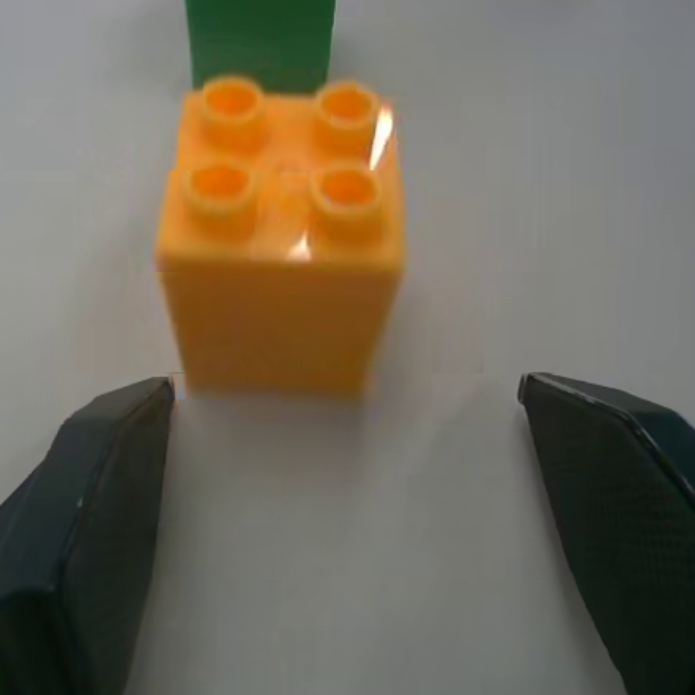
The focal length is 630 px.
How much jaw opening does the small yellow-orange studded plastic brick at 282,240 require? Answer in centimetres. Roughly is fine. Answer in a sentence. To fit around the small yellow-orange studded plastic brick at 282,240, the fingers should spread 3 centimetres.
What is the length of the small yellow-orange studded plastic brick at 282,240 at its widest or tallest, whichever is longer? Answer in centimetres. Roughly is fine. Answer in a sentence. The span of the small yellow-orange studded plastic brick at 282,240 along its longest direction is 4 centimetres.
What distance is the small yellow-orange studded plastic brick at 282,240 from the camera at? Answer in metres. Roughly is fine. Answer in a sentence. The depth of the small yellow-orange studded plastic brick at 282,240 is 0.08 metres.
